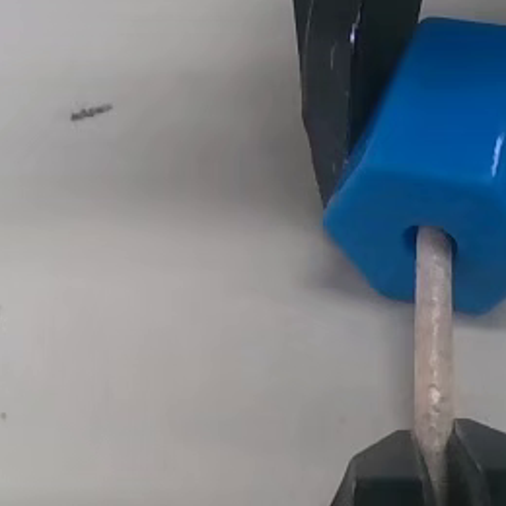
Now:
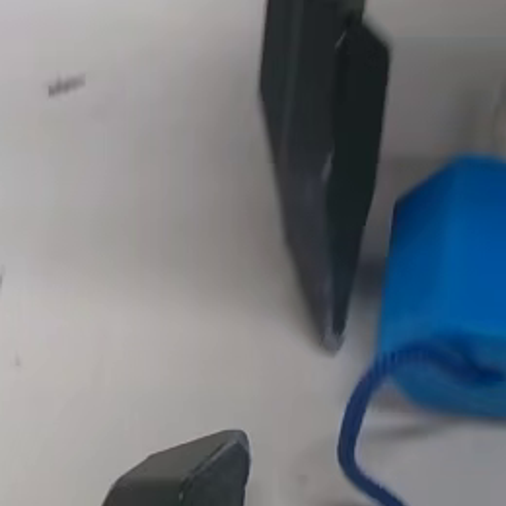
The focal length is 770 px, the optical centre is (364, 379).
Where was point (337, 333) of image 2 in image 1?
moved
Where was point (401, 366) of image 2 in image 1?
moved
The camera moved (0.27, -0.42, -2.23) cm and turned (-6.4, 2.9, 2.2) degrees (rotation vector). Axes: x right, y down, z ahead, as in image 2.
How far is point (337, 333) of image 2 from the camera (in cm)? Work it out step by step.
Match in image 1: it moved, so can't triangulate
Depth ≈ 12.1 cm
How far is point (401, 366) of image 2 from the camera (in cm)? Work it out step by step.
Match in image 1: it moved, so can't triangulate
Depth ≈ 10.9 cm
